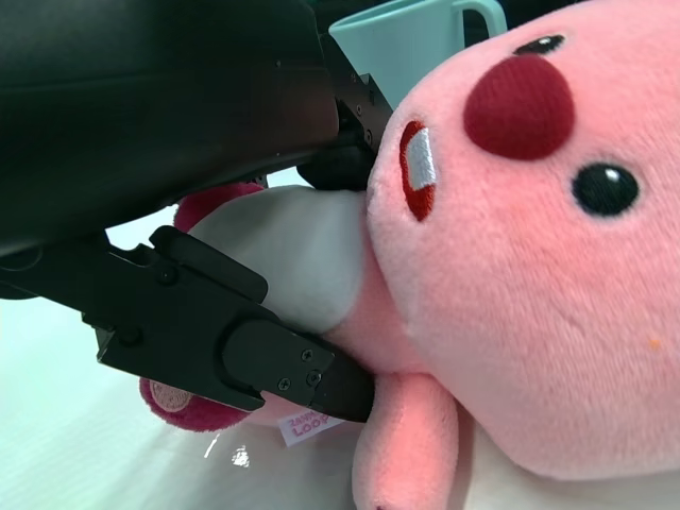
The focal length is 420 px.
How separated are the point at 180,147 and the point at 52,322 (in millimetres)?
214

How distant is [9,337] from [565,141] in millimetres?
272

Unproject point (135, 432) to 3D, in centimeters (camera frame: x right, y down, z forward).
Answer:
(-7.4, 6.2, 14.6)

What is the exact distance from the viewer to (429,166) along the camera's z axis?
78 mm

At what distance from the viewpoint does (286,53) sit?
77 mm

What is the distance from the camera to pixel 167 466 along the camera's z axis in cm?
13.2

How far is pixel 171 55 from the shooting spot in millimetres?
61

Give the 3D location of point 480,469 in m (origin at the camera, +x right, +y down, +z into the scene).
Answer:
(0.035, 0.055, 0.108)

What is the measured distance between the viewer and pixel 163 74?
0.061m

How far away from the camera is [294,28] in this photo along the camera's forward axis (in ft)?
0.255

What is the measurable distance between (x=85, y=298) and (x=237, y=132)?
3.8 centimetres

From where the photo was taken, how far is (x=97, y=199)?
60 millimetres

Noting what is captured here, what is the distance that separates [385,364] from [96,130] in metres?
0.076

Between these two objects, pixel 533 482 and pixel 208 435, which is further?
pixel 208 435

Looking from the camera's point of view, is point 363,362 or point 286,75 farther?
point 363,362

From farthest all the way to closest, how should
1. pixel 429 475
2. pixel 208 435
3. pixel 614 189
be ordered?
pixel 208 435 → pixel 429 475 → pixel 614 189

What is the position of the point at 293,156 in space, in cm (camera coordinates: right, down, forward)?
(-1.0, -1.9, 8.2)

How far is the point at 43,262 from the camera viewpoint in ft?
0.217

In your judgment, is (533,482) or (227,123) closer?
(227,123)

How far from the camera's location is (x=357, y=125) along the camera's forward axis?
11.8cm

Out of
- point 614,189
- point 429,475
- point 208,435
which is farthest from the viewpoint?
point 208,435

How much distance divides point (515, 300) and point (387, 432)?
0.149 ft

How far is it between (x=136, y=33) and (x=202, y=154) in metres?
0.018
